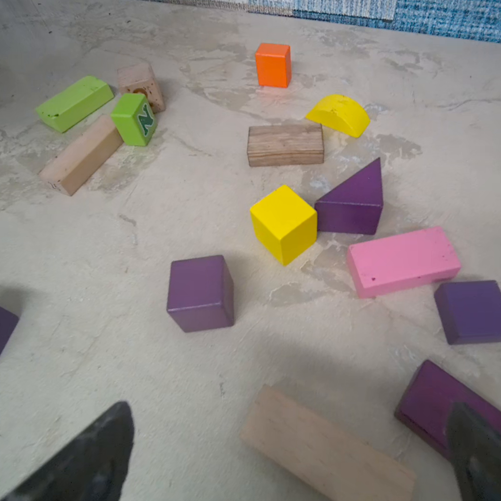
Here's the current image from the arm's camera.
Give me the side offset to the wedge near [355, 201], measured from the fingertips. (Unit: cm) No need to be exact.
Just about 4 cm to the right.
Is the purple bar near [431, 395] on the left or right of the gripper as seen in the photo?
Hmm, right.
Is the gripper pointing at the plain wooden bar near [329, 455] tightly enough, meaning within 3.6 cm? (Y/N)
N
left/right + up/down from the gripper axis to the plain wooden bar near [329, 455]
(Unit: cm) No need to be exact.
Shift 2 cm to the right and 5 cm down.
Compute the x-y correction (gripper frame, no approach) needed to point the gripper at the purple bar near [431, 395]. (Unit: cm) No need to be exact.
To line the gripper up with the purple bar near [431, 395] in its own frame, it should move 7 cm to the right and 4 cm down.
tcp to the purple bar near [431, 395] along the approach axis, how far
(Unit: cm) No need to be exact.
4 cm along the approach axis.
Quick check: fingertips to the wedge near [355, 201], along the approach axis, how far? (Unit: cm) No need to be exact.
It's 12 cm.
